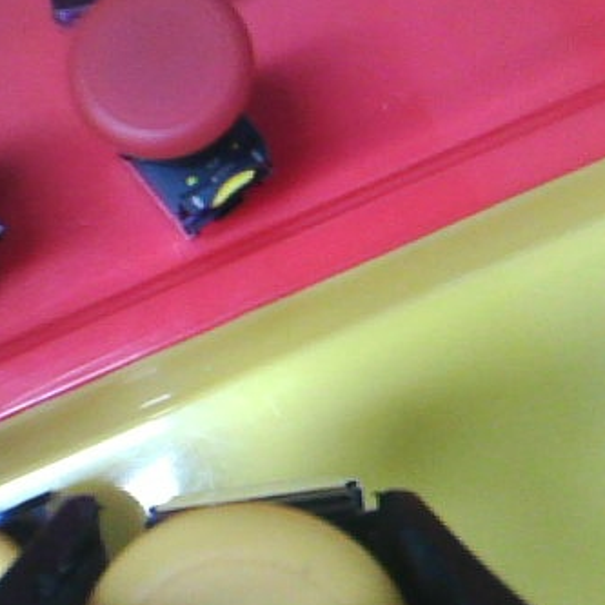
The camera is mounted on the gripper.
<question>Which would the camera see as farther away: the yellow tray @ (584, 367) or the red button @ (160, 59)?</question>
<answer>the yellow tray</answer>
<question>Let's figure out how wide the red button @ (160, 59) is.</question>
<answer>3.7 centimetres</answer>
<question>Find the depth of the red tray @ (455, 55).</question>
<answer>26.0 centimetres</answer>
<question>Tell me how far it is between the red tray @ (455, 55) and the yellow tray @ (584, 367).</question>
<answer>9.6 centimetres</answer>
